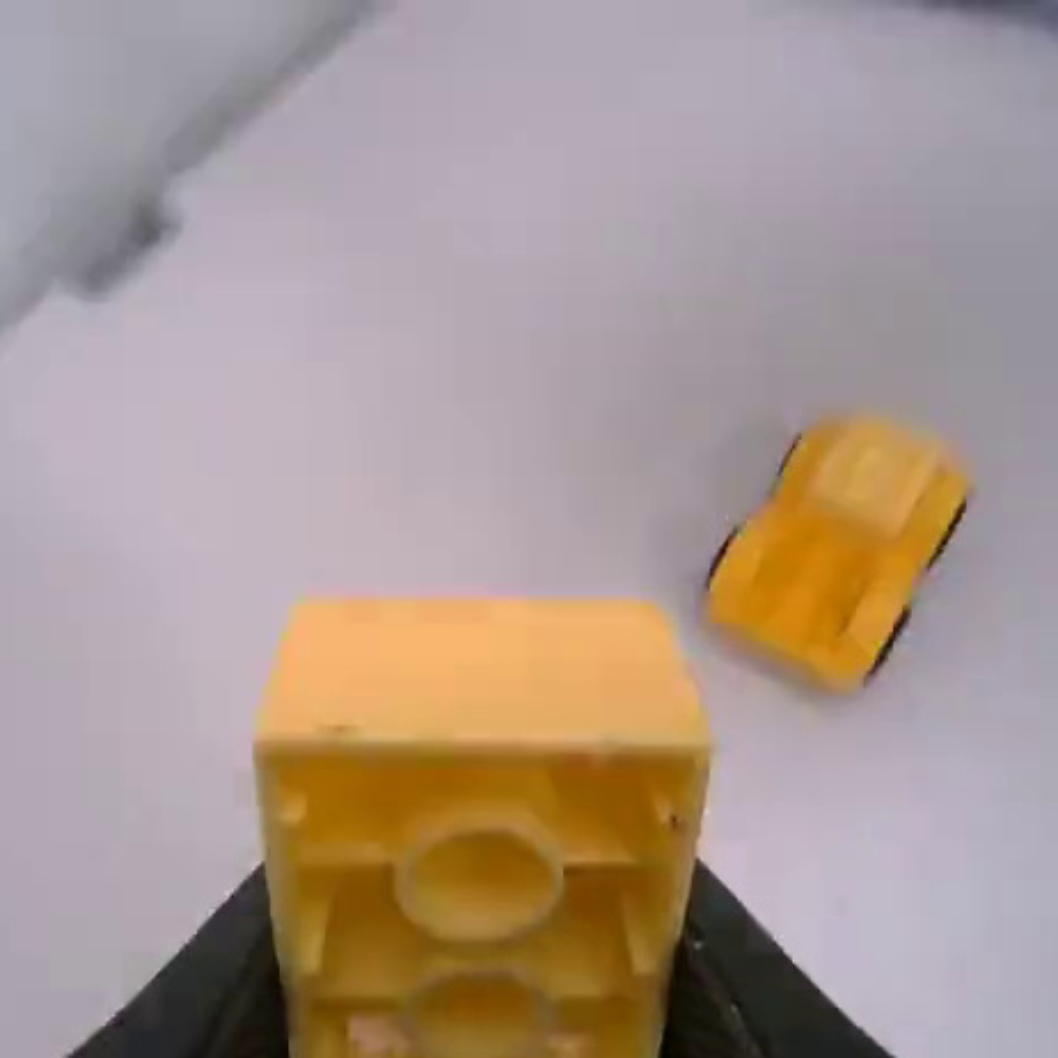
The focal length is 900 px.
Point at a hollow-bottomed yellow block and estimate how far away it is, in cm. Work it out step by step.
Position in the image: (488, 674)
Opposite edges: (264, 848), (695, 848)
Size in pixels = 695 − 264 = 431 px
True size ≈ 3.3 cm
Depth = focal length × true size ÷ size in pixels = 900 × 3.3 ÷ 431 = 6.9 cm
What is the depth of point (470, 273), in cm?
41.5
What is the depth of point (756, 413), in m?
0.354
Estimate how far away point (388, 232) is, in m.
0.437
